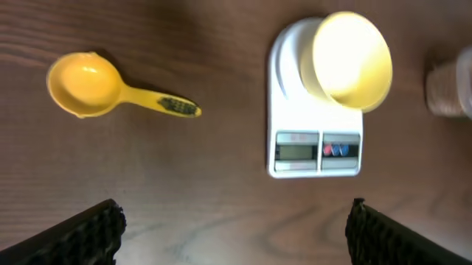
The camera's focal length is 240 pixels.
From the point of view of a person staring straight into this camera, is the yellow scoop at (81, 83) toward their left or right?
right
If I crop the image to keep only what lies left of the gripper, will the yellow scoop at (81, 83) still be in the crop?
yes
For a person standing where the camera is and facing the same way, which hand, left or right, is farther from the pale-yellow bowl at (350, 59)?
left
